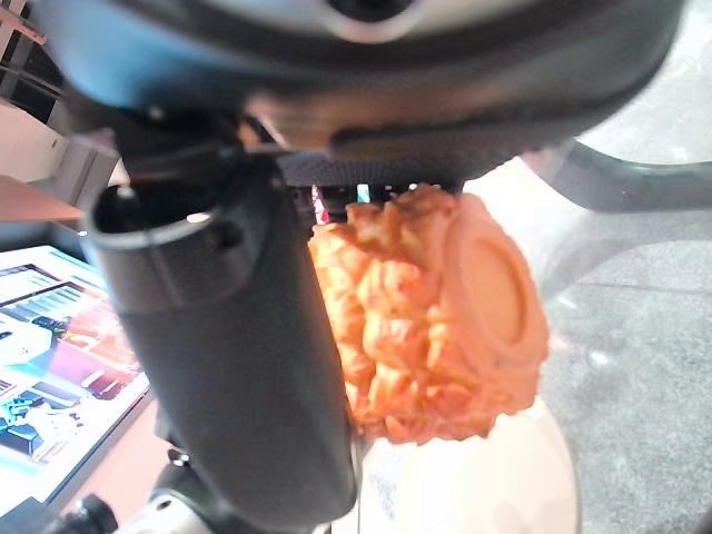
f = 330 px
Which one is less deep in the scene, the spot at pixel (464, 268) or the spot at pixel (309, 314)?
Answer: the spot at pixel (309, 314)
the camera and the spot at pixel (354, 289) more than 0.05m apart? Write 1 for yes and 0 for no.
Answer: 1
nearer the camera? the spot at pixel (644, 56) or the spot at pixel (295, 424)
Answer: the spot at pixel (644, 56)
